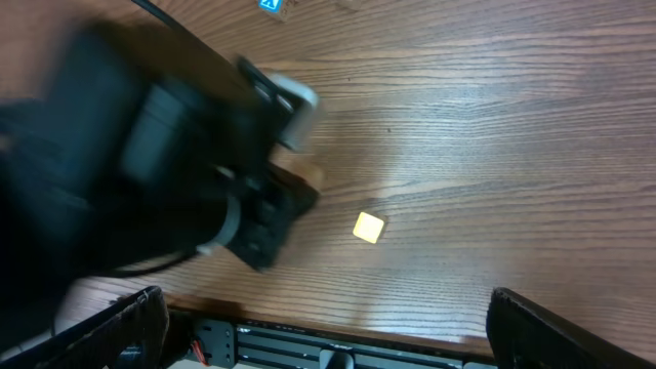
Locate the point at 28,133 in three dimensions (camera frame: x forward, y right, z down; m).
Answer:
(0.121, -0.109, -0.018)

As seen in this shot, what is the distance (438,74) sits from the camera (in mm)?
390

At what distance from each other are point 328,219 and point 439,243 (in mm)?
142

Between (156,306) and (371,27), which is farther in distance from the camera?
(371,27)

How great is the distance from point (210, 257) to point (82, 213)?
0.410 metres

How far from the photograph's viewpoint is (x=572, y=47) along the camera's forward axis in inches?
13.58

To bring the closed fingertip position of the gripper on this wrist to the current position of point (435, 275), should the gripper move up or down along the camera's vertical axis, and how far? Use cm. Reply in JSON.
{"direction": "down", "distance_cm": 7.7}

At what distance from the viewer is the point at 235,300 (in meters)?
0.498

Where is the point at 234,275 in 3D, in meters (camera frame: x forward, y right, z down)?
(0.496, -0.136, 0.138)

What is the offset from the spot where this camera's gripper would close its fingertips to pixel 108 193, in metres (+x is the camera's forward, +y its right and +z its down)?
(0.032, -0.083, -0.031)

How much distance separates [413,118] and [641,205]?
24.4 centimetres

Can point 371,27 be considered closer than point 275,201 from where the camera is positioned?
No

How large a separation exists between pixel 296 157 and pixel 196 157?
318 millimetres

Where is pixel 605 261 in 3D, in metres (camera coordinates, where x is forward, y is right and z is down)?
(0.344, 0.293, 0.082)

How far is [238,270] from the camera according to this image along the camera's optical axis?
0.494 m

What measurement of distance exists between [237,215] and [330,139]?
23.7cm

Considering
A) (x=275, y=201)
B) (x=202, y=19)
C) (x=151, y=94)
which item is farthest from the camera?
(x=202, y=19)

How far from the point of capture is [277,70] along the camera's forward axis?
0.458 meters

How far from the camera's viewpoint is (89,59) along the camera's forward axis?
10.5cm

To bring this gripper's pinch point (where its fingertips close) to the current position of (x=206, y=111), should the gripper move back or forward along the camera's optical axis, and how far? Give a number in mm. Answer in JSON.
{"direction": "forward", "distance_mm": 31}

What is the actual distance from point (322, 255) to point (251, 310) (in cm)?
14.4

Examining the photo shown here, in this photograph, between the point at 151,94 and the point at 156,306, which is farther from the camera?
the point at 151,94

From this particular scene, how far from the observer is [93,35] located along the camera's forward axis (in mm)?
109

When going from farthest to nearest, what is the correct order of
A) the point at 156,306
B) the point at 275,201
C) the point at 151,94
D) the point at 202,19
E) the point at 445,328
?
the point at 202,19, the point at 445,328, the point at 275,201, the point at 151,94, the point at 156,306

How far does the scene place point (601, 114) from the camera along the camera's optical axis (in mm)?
339

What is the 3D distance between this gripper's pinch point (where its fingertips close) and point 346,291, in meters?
0.363

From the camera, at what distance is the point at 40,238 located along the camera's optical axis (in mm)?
128
